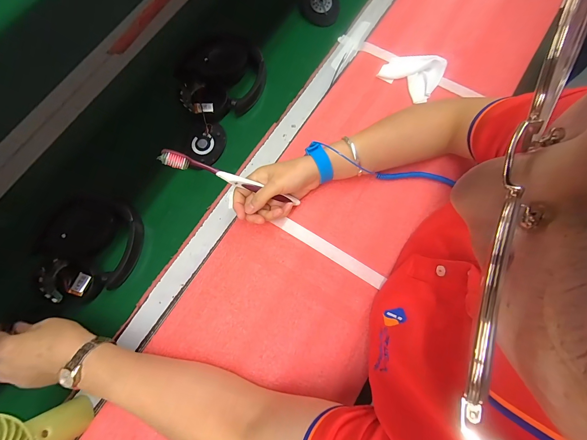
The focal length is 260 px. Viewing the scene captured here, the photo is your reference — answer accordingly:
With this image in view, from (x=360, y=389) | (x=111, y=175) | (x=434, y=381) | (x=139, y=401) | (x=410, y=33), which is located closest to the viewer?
(x=434, y=381)

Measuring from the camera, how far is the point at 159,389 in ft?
0.990

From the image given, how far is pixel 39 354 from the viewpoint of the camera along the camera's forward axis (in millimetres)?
297

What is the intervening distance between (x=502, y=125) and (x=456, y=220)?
13.0 centimetres

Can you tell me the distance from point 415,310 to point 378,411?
100mm

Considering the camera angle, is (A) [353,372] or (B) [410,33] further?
(B) [410,33]

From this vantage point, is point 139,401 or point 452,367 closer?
point 452,367

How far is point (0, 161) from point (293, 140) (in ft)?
1.647

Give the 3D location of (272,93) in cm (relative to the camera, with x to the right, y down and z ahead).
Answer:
(-3.9, -23.4, 48.4)

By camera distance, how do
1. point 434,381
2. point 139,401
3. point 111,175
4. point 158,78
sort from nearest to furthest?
point 434,381
point 139,401
point 158,78
point 111,175

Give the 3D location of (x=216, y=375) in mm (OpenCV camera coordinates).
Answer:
(-96, 193, 325)

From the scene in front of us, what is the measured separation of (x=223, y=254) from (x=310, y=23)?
0.454 meters

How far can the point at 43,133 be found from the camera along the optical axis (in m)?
0.466

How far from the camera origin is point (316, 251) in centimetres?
38.4

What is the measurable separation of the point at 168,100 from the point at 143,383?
0.682 m

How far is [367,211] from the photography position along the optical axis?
394mm

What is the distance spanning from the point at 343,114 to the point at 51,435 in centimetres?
57.0

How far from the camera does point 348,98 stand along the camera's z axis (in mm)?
447

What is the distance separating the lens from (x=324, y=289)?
371mm

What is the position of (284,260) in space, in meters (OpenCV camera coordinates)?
(-0.013, 0.059, 0.382)

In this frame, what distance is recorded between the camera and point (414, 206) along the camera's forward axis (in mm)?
396

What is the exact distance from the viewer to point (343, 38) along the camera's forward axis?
0.483 meters

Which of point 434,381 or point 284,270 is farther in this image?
point 284,270
